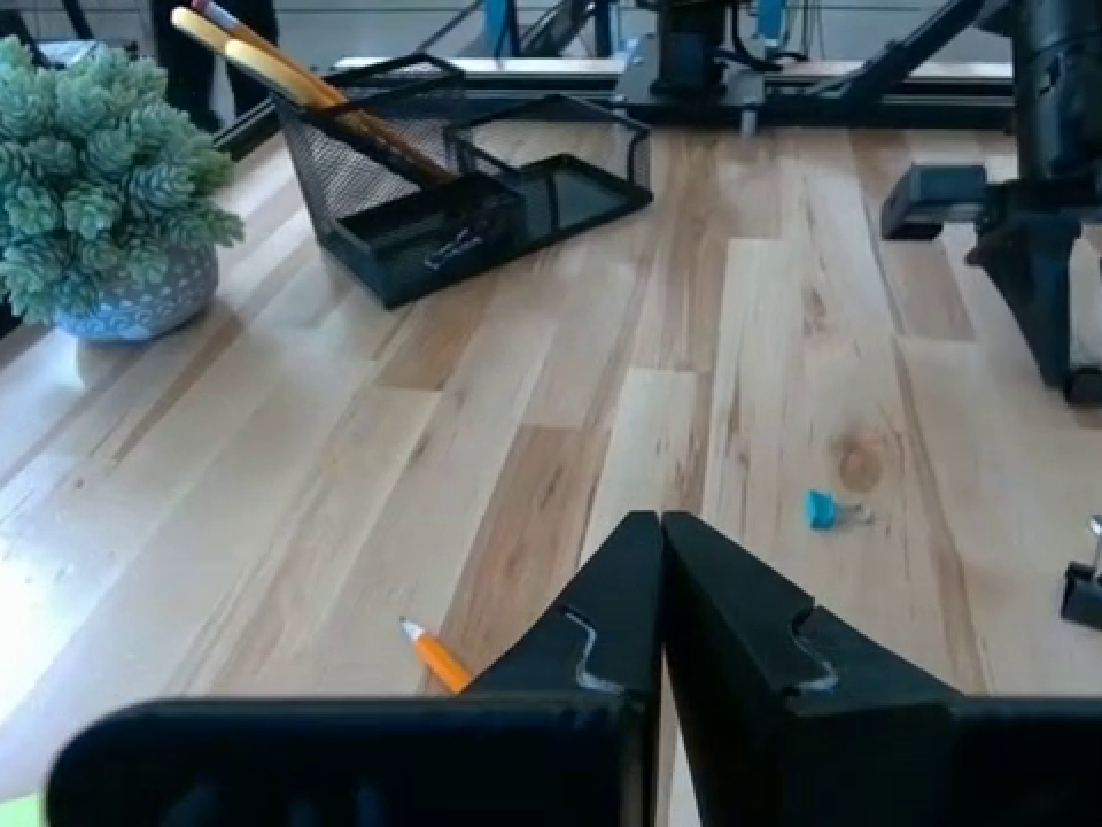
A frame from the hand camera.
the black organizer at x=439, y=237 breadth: 5.4 inches
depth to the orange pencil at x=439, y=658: 10.0 inches
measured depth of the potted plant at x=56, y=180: 13.3 inches
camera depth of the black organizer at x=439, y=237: 17.2 inches
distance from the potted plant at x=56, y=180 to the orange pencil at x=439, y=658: 11.3 inches
